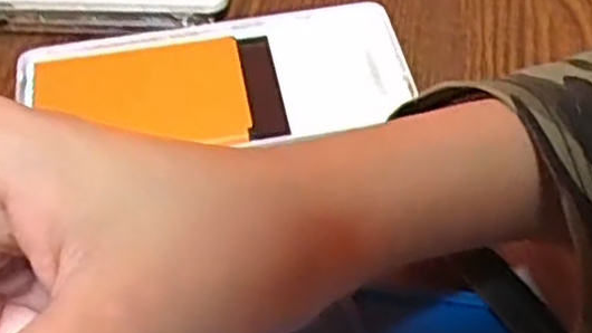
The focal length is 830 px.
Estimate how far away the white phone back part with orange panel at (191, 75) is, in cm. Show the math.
Opposite edges: (20, 103), (403, 50)
Real span ≈ 15.7 cm
Span in pixels = sqrt((403 - 20)^2 + (103 - 50)^2) = 387 px
Distance = focal length * real span / span in pixels = 830 * 15.7 / 387 = 33.7 cm
